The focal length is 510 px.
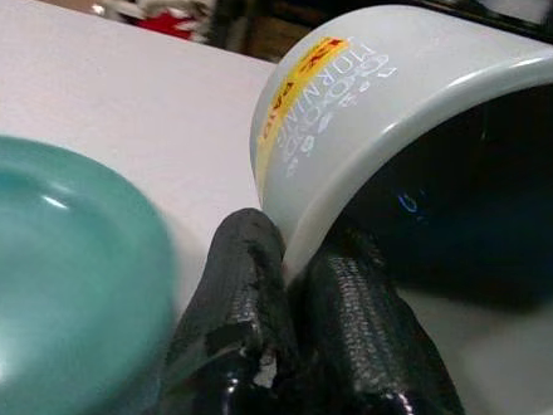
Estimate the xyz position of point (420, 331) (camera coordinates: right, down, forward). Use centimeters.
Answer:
(1.8, 1.6, 6.6)

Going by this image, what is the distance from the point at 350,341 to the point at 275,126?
0.204 ft

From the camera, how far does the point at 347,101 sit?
9.3cm

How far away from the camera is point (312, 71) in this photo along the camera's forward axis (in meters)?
0.113

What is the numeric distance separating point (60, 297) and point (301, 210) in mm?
176

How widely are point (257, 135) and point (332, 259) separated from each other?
5.9cm

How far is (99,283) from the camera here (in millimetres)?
231

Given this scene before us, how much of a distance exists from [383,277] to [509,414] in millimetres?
54

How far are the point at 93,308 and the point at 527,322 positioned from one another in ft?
0.557

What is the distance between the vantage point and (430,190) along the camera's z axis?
0.153 metres

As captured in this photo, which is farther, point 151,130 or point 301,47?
point 151,130

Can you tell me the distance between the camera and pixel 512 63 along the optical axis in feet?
0.231

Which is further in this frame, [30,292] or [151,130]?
[151,130]

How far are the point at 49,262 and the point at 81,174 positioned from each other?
5.6 cm

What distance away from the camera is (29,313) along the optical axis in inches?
8.31

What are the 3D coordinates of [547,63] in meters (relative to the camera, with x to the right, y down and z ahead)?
(0.037, -0.020, 0.071)

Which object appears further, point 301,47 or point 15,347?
point 15,347

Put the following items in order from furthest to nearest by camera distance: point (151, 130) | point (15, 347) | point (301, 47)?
point (151, 130) > point (15, 347) > point (301, 47)

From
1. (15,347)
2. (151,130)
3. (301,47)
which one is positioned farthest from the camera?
(151,130)

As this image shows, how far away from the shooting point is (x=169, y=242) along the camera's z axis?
0.252m

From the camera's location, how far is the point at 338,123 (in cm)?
8.9

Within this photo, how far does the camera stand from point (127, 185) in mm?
278

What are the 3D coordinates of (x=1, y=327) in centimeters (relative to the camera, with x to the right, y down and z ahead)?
(-11.2, 4.9, 20.3)
